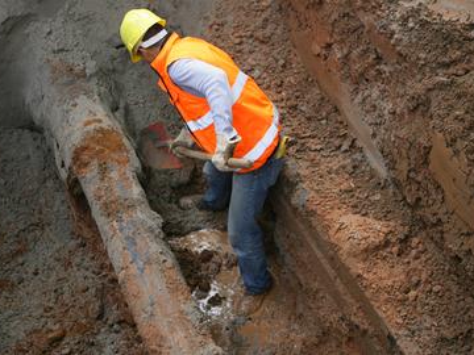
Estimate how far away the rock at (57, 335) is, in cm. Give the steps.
Endpoints: (46, 340), (65, 332)
True span ≈ 12.8 cm
Span in the image = √((65 - 46)² + (340 - 332)²) = 21 px
Focal length ≈ 640 px
Depth = focal length × true span / span in the image = 640 × 12.8 / 21 = 390.1 cm
